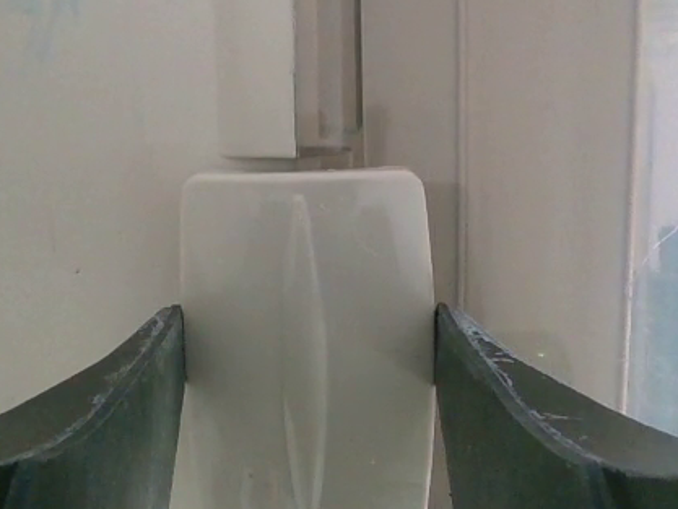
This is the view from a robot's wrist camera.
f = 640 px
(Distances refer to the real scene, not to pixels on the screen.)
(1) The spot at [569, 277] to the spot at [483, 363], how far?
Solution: around 54 millimeters
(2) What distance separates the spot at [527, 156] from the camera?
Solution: around 147 millimeters
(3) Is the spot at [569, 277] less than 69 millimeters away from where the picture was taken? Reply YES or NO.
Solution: NO
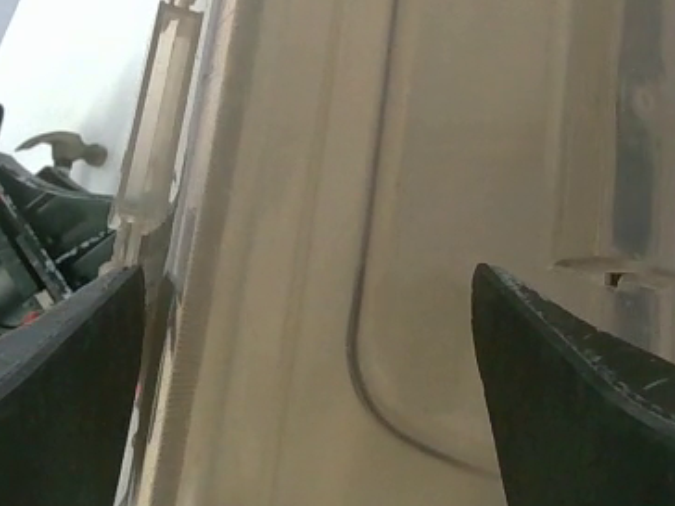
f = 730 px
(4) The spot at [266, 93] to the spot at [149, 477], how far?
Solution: around 78 millimeters
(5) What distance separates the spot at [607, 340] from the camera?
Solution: around 103 millimeters
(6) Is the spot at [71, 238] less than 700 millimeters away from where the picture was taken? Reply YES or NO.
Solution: YES
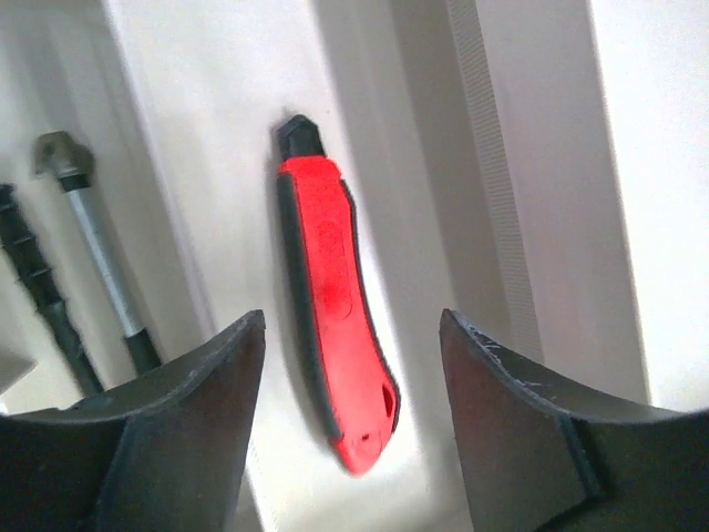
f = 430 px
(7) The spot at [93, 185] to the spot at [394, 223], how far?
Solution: around 177 millimeters
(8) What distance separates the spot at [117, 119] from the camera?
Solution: around 257 millimeters
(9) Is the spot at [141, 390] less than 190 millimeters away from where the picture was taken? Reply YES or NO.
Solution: YES
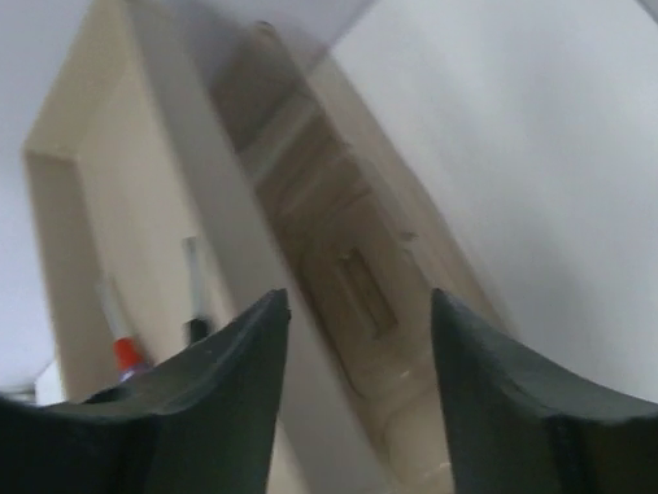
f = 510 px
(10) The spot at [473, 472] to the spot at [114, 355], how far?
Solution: around 307 millimeters
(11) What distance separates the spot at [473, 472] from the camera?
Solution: around 92 millimeters
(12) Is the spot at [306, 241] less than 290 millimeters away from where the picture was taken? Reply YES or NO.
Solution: NO
